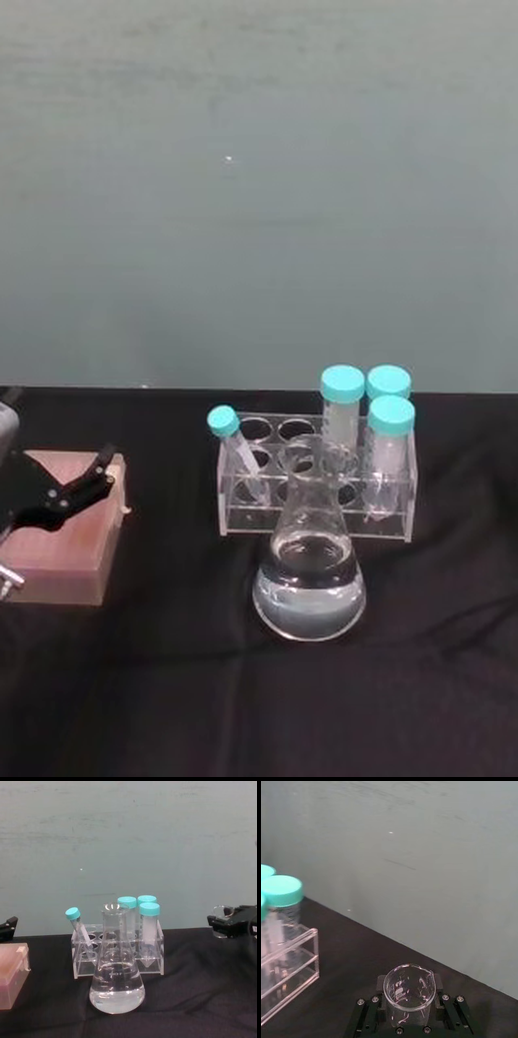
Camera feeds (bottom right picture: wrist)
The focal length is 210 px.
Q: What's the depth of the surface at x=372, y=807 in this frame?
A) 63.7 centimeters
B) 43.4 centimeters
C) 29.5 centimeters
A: A
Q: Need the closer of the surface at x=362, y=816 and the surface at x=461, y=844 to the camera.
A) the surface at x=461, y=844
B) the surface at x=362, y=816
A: A
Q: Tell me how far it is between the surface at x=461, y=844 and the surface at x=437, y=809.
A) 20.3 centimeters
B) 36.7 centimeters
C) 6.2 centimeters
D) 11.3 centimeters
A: D
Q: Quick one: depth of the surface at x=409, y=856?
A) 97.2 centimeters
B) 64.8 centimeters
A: B
